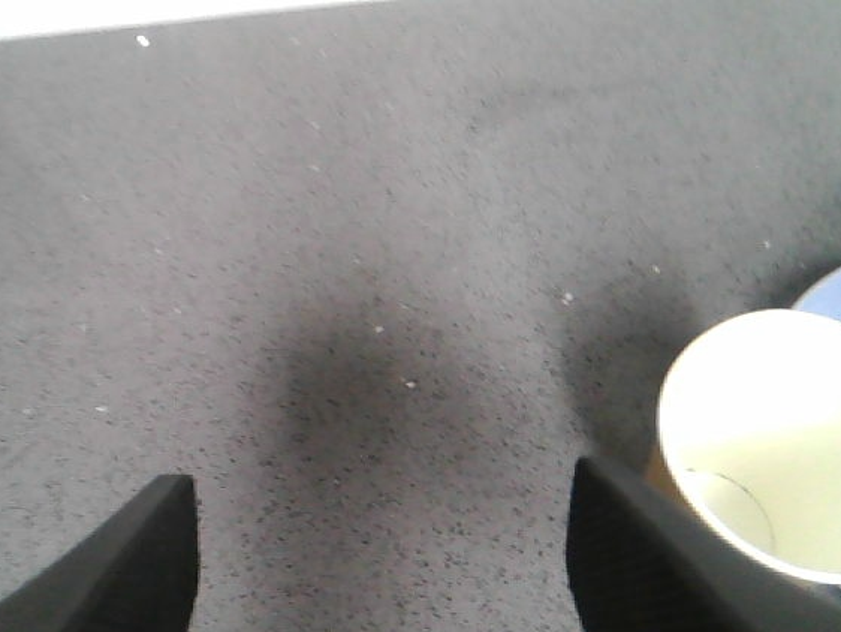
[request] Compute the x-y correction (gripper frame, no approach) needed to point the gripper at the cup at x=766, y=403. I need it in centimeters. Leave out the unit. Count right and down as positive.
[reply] (15.4, 6.4)
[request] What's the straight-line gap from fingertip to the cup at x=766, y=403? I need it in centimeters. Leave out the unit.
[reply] 23.1
